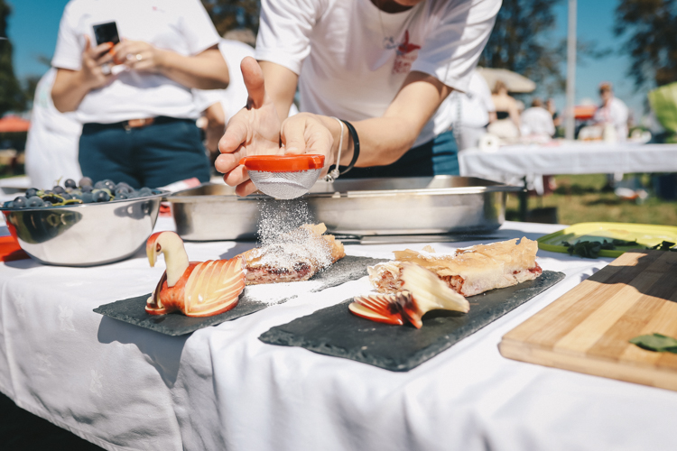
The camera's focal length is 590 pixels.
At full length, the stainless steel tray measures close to 56.0 cm.
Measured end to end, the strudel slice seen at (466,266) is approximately 19.3 cm.
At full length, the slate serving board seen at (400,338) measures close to 30.4 cm.
